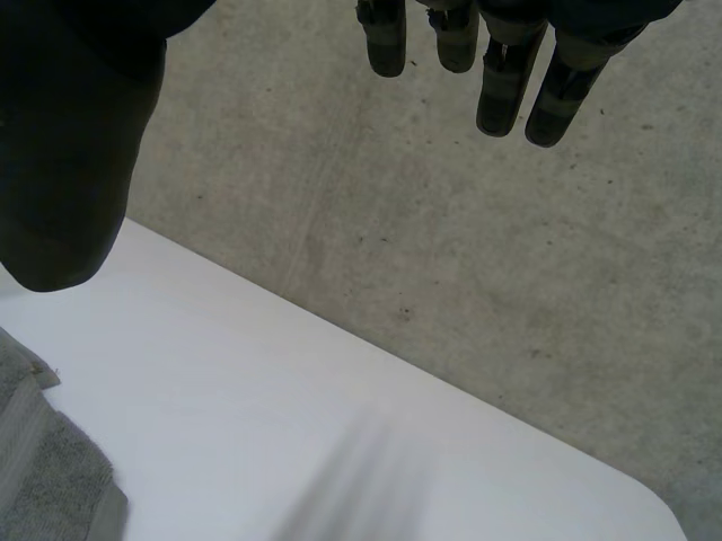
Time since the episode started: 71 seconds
How far apart, point to point, are the towel at pixel (46, 461) and the surface at (364, 102)?
approx. 0.582 m
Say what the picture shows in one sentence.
A dark robotic hand reaches over a white tabletop and a concrete floor, with a grey towel-like cloth at the lower left.
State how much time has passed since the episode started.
71 seconds
Depth check: is the surface at (160, 346) in front of the towel at pixel (46, 461) from the camera's point of view?
no
How far away does the surface at (364, 102) sit from the point where this was shot?
approx. 0.677 m
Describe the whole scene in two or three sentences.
The view looks down past the dark fingers and thumb of a hand-like gripper. A smooth white surface with a rounded corner fills the lower part, with a soft shadow on it and a grey, fuzzy cloth at the left. Beyond its edge is a speckled grey-brown concrete floor.
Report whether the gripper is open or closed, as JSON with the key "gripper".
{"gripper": "open"}
Estimate depth: the surface at (544, 198).
approx. 0.619 m
